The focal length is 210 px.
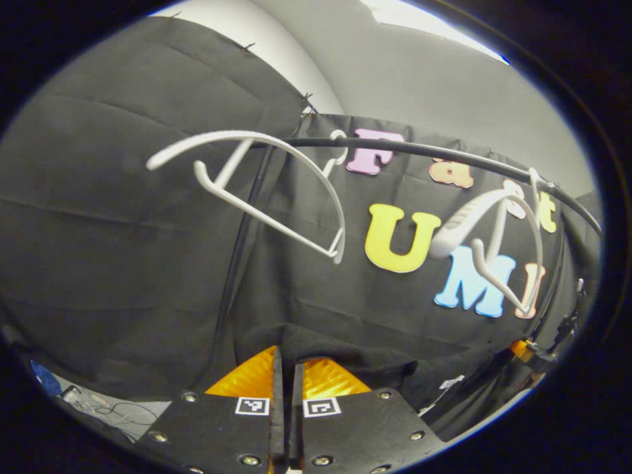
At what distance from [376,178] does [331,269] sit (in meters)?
0.530

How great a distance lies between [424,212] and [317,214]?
1.629 ft

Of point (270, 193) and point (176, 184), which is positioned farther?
point (270, 193)

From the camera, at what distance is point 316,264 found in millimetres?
904

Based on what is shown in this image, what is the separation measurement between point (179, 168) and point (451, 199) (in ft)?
3.715

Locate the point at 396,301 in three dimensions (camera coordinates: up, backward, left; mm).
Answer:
(-280, -752, -324)

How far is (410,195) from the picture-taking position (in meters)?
0.871

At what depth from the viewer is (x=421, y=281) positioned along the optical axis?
2.412 ft

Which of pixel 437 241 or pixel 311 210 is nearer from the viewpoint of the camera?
pixel 437 241

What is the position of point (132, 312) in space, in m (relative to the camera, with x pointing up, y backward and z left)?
(-0.355, -0.559, 0.734)

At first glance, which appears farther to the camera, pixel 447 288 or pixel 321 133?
pixel 321 133

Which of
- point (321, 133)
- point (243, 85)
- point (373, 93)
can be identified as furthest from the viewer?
point (373, 93)

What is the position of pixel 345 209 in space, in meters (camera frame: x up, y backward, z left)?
(0.147, -0.966, -0.141)

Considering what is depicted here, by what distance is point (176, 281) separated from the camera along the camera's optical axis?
73.4cm

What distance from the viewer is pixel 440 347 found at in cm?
61.1

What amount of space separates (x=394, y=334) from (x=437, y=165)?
2.837ft

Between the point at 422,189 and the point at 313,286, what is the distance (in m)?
0.697

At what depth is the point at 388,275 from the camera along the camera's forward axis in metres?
0.794

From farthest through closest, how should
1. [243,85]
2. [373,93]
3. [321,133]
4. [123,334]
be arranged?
[373,93] → [321,133] → [243,85] → [123,334]

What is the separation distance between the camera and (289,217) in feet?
3.356

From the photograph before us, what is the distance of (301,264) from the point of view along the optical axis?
92.4 cm

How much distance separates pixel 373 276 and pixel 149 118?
3.607 feet

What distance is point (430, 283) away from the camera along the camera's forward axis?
71.7 centimetres
